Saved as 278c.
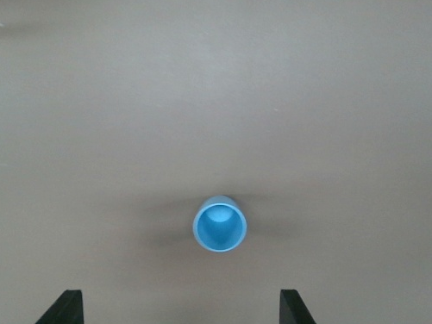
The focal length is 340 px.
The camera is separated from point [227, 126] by 56 cm.
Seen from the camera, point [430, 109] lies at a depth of 56 cm.
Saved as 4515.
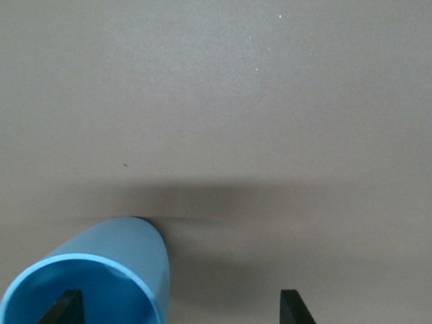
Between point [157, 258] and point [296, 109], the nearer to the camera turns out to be point [157, 258].
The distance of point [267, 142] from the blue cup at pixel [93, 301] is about 16 cm.
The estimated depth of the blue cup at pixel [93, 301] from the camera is 21 cm.
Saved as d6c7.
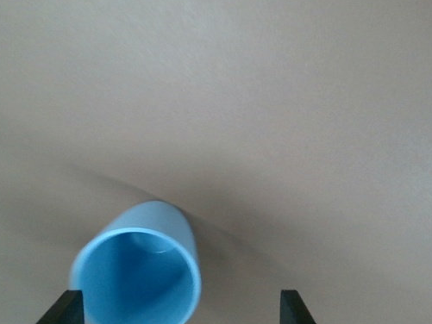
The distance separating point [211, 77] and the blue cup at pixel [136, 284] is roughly 17 cm.
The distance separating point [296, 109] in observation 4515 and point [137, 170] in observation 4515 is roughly 12 cm.
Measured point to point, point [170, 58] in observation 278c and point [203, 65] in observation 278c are 6 cm apart.
